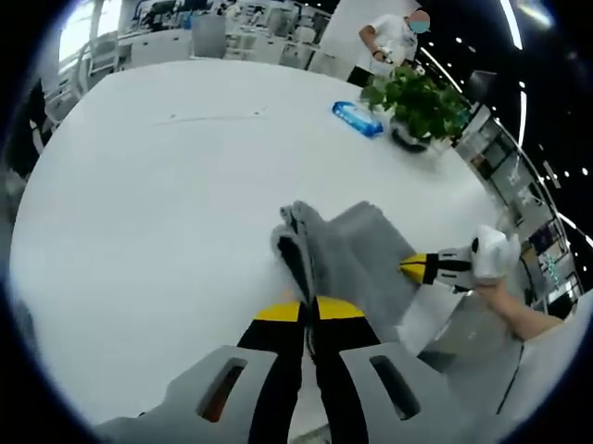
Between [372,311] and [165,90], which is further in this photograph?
[165,90]

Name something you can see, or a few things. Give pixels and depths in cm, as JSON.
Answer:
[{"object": "white table", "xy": [139, 203], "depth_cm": 20.6}, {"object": "gray towel", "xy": [356, 250], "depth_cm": 27.8}]

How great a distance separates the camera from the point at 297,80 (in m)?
0.695

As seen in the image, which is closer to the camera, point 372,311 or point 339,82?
point 372,311

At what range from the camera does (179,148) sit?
0.931 feet

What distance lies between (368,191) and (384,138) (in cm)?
34.7

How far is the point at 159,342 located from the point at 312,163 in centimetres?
38.2

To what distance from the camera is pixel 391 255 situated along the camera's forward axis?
0.973ft

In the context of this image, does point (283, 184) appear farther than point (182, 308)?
Yes

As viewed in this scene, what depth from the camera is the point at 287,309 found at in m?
0.093

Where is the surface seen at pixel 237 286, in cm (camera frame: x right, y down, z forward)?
(-7.6, 8.1, 20.6)

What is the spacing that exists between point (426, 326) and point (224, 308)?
322 mm

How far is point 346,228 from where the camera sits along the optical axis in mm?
296

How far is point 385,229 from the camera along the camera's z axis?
32.5cm

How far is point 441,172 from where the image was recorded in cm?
69.6

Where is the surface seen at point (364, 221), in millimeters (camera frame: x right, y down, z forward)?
(101, 10, 316)

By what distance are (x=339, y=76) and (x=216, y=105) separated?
122.09 inches

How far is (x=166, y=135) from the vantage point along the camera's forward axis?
0.289 meters
